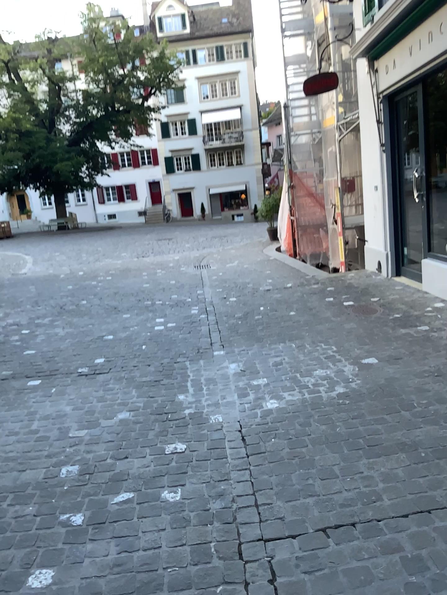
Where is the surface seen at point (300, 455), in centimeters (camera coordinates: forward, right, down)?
(252, 40, 84)

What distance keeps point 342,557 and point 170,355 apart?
277 cm

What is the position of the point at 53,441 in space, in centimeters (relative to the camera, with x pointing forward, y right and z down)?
(294, -100, 90)

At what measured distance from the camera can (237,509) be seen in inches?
84.9

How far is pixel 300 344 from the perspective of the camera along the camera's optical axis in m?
4.29

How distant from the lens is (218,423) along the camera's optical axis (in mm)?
2998

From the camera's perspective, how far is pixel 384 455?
2400 millimetres

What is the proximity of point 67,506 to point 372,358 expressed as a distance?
7.80ft

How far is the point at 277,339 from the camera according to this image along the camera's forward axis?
451cm

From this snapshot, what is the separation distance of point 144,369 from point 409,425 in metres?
2.17

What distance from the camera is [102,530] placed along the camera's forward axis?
2.09m

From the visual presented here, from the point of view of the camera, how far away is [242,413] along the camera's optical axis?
3.10m

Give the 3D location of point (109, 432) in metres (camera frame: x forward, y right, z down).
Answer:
(2.99, -0.68, 0.86)

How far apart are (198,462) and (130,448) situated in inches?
17.2

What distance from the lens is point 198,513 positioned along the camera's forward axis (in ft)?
7.04

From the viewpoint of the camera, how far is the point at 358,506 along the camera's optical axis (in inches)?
80.9

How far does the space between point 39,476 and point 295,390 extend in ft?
5.45
